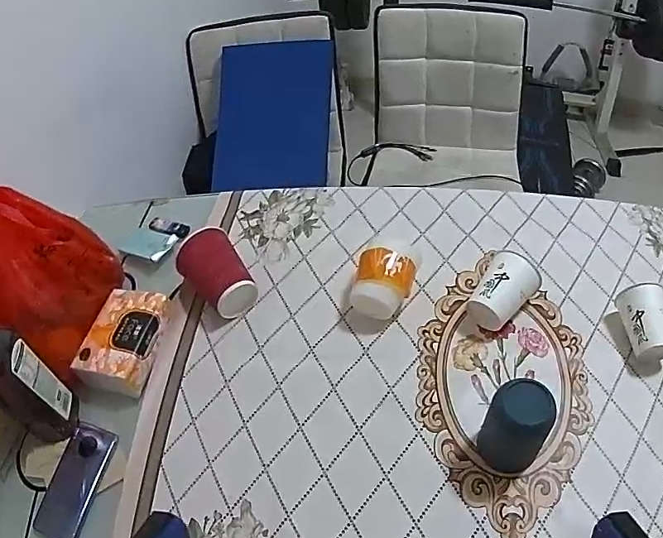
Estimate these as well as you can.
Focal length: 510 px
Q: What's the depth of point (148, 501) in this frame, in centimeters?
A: About 50.1 centimeters.
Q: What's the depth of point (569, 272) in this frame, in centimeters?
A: About 65.5 centimeters.
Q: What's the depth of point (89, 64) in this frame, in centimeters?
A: About 85.1 centimeters.
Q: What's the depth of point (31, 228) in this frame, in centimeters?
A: About 57.7 centimeters.
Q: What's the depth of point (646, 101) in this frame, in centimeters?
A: About 218.9 centimeters.
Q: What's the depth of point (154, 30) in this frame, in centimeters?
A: About 106.8 centimeters.
